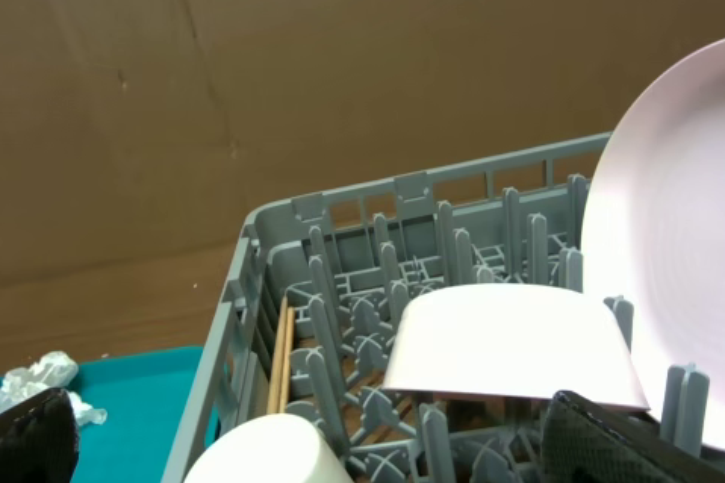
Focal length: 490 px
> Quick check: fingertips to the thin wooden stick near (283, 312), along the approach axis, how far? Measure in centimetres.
~28.5 centimetres
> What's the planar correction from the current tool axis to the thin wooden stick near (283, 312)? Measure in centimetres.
Left: 2.2 centimetres and down: 16.4 centimetres
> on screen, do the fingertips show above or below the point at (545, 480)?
Above
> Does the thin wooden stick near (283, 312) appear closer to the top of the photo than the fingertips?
Yes
